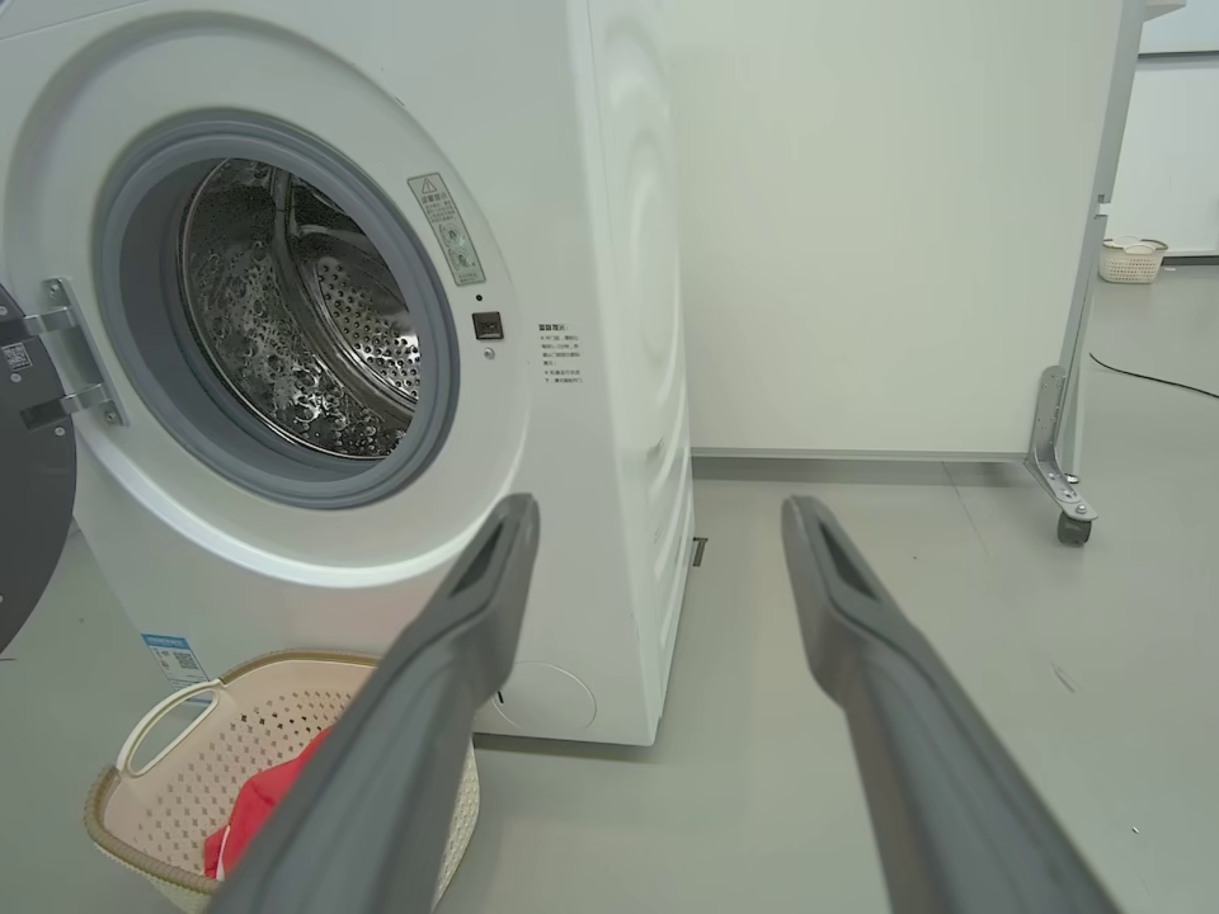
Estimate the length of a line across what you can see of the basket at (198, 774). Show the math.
True span ≈ 22.9 cm
Endpoints: (133, 868), (285, 652)
Span in the image = √((285 − 133)² + (868 − 652)²) = 264 px
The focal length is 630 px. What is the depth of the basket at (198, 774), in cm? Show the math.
Distance from the camera = focal length × true span ÷ span in the image = 630 × 22.9 ÷ 264 = 54.6 cm
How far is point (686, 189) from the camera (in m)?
0.96
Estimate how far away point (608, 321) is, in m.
0.45
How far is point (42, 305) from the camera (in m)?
0.54
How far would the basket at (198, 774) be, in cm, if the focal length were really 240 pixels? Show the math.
Distance from the camera = focal length × true span ÷ span in the image = 240 × 22.9 ÷ 264 = 20.8 cm
